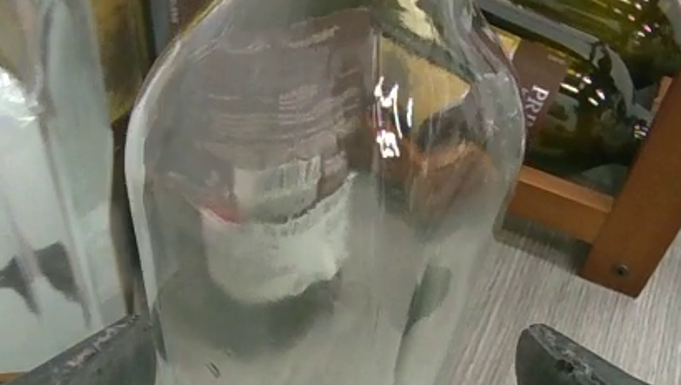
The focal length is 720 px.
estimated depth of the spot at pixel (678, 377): 30.6cm
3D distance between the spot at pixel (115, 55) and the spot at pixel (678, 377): 26.2cm
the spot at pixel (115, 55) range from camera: 23.3cm
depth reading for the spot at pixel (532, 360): 13.1cm
